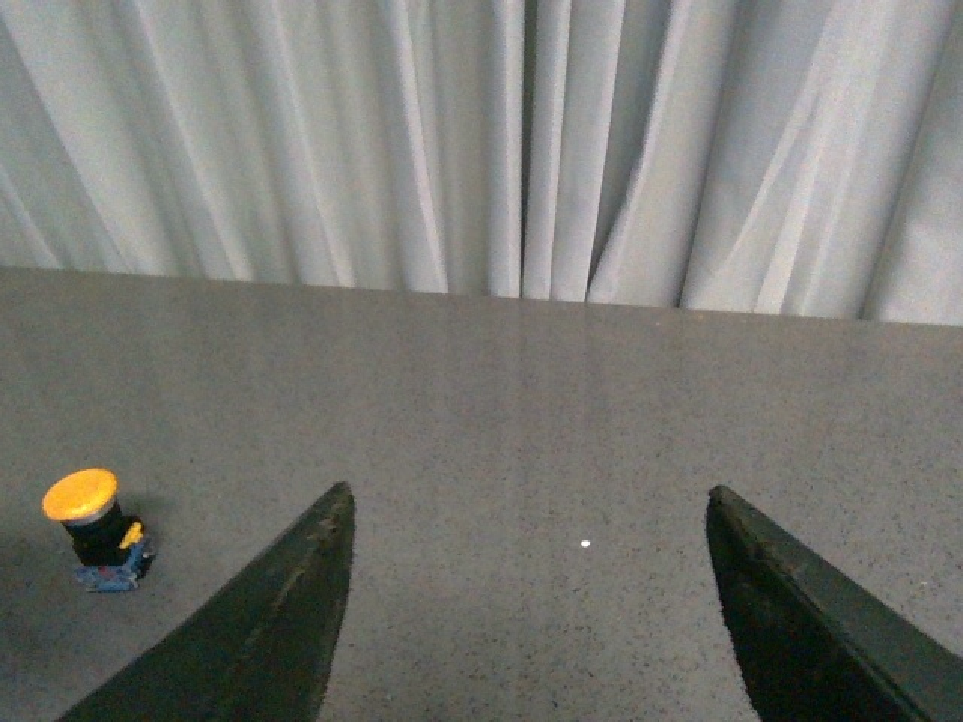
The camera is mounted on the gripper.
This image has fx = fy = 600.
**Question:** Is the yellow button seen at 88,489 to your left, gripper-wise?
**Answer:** yep

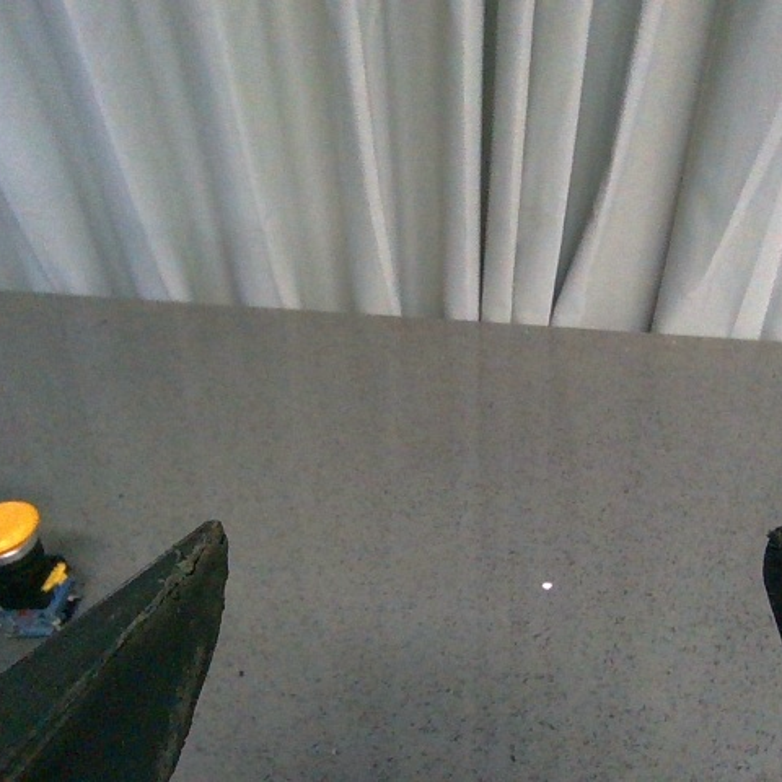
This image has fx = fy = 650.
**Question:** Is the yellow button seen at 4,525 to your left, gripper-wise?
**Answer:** yep

